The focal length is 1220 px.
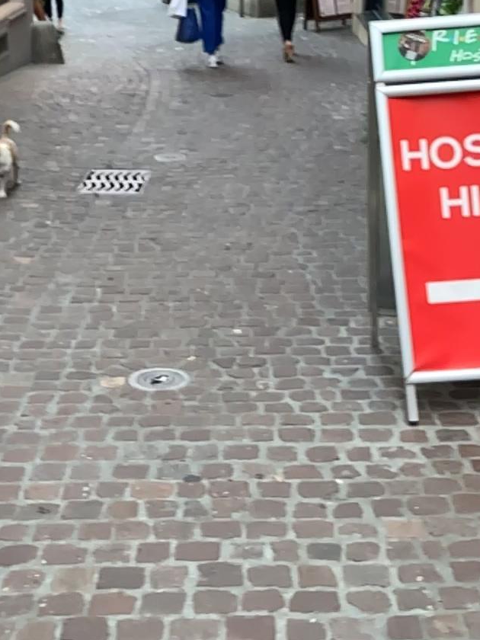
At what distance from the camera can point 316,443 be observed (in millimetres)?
3593

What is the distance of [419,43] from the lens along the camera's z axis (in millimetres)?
3726

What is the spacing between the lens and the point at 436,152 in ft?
12.2

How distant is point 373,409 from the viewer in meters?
3.85

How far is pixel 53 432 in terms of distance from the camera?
369cm

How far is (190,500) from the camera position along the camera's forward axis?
10.7 feet

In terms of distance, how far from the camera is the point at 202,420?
3764mm
